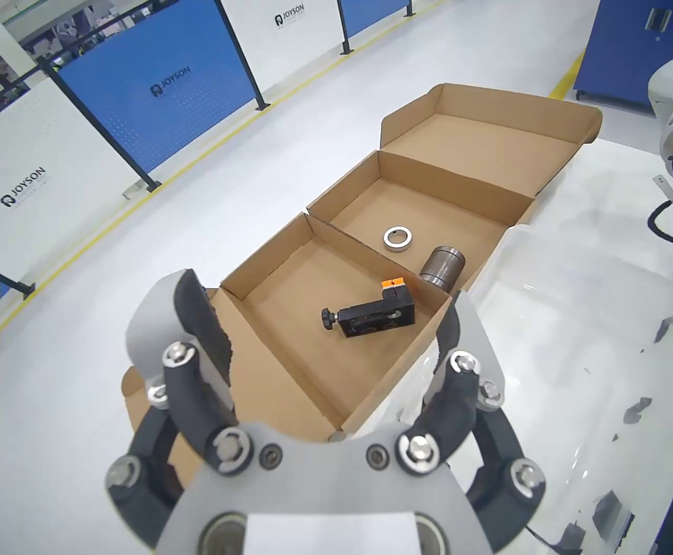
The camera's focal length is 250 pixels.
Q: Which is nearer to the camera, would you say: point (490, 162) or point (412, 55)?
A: point (490, 162)
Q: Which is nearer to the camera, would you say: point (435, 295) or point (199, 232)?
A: point (435, 295)
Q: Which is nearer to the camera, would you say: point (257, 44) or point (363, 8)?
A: point (257, 44)
